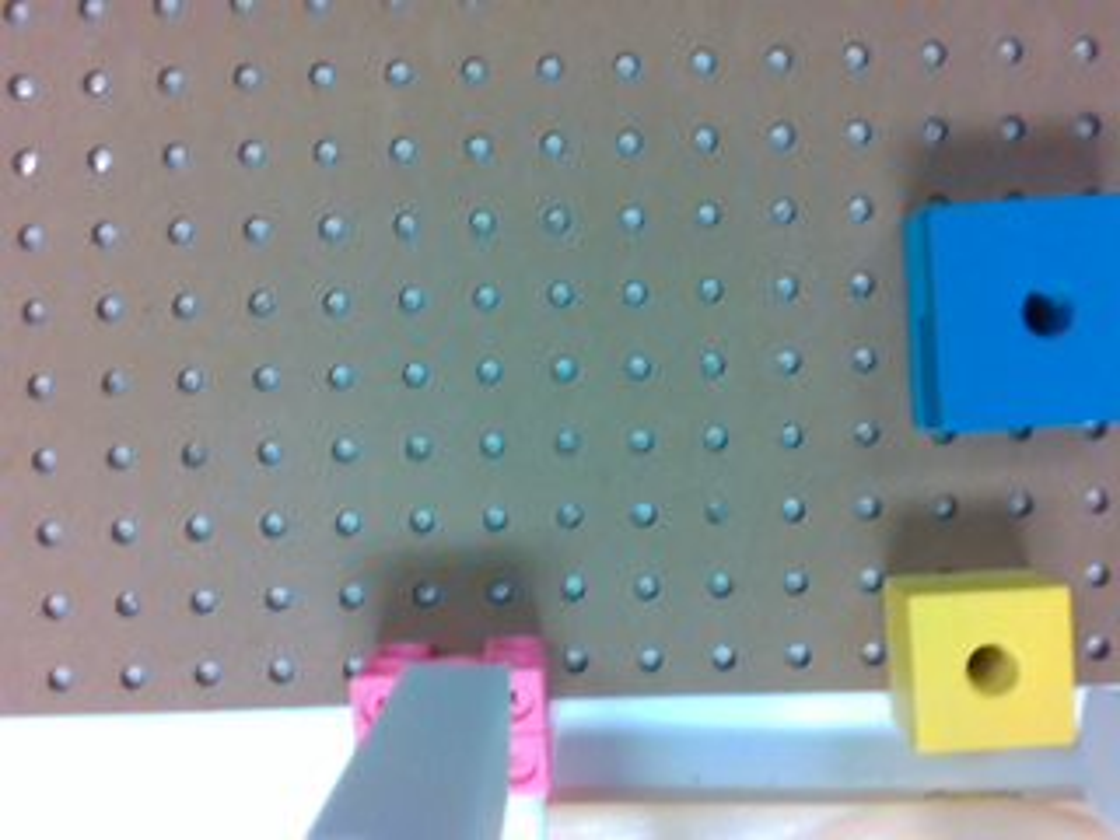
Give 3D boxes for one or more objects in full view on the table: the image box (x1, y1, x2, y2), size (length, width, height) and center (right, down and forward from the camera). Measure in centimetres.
1. yellow cube block: [886, 570, 1074, 752], [5.2, 5.2, 3.0], [13.3, 7.5, 35.0] cm

